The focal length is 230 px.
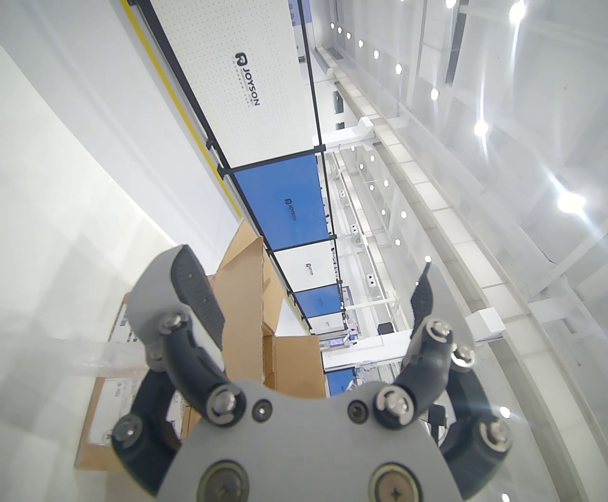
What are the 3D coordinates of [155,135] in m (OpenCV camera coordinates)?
(-1.022, -0.761, 1.438)

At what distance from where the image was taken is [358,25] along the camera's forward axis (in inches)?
277.01

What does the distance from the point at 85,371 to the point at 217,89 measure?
7.250 ft

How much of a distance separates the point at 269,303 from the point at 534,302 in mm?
5725

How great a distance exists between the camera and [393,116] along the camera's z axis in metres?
6.718

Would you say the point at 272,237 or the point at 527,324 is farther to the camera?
the point at 527,324

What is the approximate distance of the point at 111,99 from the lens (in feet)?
3.670

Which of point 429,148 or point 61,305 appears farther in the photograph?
point 429,148

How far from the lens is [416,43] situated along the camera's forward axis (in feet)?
16.500

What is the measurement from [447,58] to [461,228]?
368.5cm

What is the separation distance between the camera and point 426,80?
5194mm

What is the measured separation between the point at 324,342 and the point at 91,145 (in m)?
6.243

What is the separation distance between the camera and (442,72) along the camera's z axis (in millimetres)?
4704

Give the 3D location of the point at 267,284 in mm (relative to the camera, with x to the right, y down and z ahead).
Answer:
(-97, 76, 525)

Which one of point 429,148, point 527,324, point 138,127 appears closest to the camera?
point 138,127

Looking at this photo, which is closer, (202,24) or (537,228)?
(202,24)

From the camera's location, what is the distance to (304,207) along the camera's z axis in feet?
9.351

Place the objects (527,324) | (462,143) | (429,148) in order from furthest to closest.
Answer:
(429,148)
(462,143)
(527,324)

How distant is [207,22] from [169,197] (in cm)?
129.3

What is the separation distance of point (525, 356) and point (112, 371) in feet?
18.554

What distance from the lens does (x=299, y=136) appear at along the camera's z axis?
7.198 ft

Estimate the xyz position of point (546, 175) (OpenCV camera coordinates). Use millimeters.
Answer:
(3792, -1208, 3347)

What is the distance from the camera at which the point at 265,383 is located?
52.0cm
